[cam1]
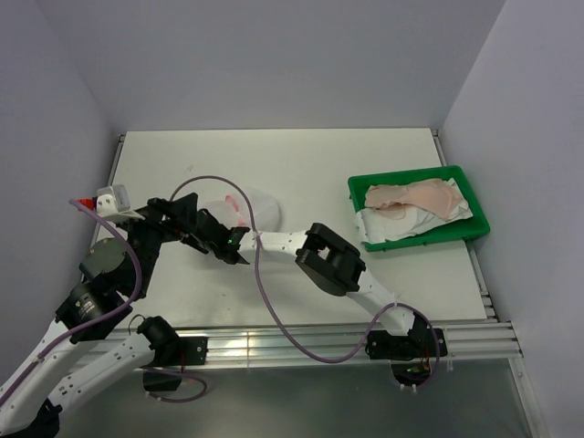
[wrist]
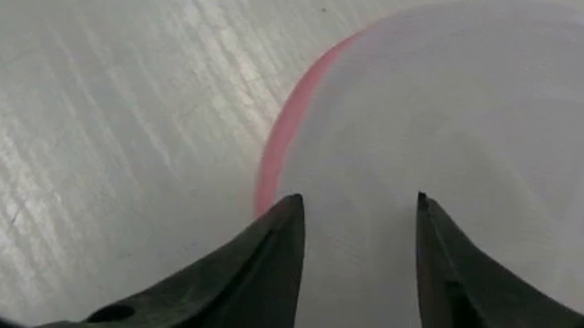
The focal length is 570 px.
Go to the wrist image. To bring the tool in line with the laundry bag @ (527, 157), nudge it right.
